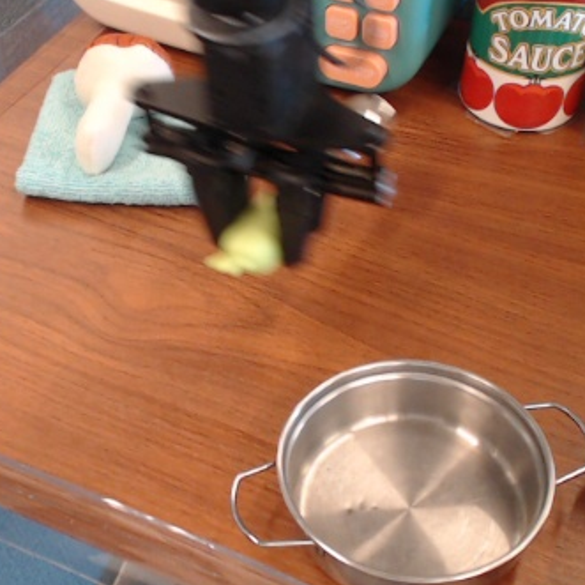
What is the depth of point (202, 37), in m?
0.36
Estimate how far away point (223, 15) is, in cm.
36.0
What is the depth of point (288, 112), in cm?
39.5
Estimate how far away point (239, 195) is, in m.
0.44
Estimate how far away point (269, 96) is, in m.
0.38
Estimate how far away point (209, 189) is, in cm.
42.1
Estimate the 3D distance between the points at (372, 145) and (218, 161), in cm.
6.4
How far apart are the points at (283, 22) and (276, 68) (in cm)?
1.9
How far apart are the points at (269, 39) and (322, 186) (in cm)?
6.9
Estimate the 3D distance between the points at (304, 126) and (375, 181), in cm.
3.3
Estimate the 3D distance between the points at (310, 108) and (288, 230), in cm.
4.9
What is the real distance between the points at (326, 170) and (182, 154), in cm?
6.1
